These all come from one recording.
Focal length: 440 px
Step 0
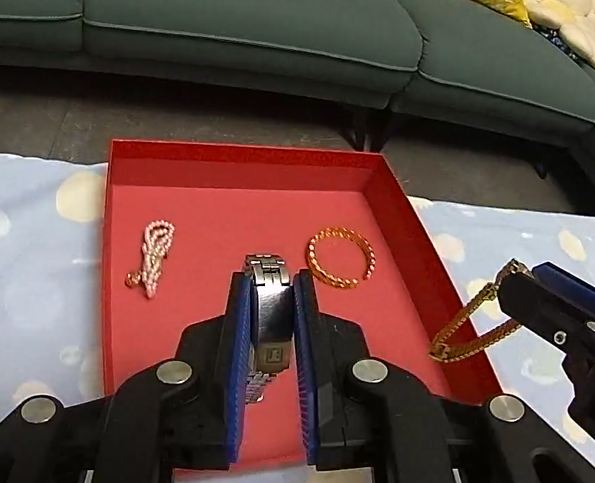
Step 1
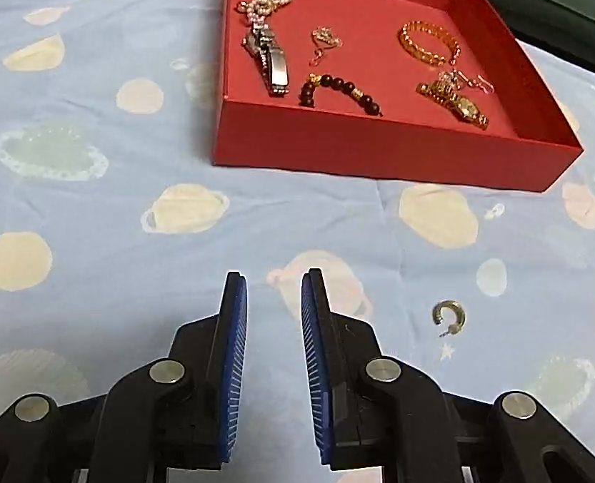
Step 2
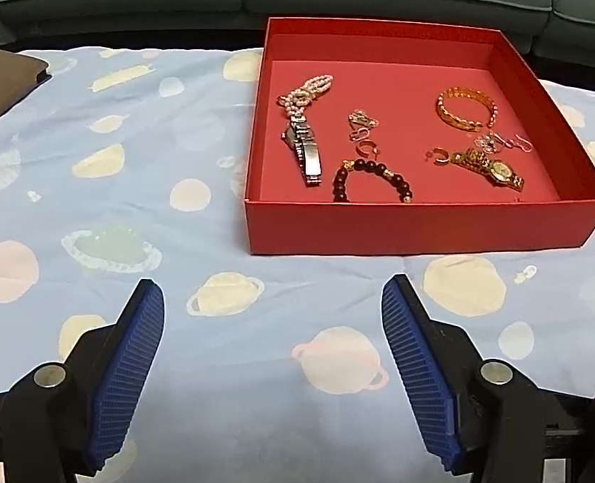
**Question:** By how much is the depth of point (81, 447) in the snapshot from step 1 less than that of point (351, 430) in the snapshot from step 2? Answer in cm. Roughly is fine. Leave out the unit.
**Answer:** 14

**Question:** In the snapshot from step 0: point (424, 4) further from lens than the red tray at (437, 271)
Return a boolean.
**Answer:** true

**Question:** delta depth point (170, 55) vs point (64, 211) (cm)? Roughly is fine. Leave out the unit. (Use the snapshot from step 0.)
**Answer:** 45

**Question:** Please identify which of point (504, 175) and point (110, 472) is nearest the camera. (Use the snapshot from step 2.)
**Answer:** point (110, 472)

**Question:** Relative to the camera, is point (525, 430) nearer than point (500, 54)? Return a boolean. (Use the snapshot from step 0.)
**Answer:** true

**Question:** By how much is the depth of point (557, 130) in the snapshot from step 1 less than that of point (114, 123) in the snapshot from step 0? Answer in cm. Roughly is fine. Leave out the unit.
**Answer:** 68

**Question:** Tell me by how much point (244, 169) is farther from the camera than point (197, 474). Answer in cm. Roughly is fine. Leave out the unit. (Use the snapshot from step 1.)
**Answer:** 8

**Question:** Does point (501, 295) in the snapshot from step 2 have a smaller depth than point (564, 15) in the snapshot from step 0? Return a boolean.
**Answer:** true

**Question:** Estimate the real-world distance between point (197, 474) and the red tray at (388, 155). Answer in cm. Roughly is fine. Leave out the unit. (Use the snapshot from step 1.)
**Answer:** 19

